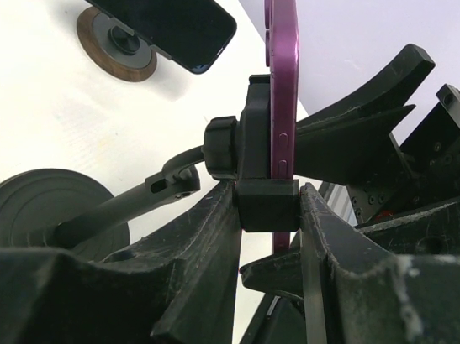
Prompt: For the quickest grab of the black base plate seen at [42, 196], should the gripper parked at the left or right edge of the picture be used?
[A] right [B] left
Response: B

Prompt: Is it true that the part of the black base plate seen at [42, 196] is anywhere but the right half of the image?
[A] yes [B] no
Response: A

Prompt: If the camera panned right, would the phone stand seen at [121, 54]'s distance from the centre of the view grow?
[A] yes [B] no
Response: A

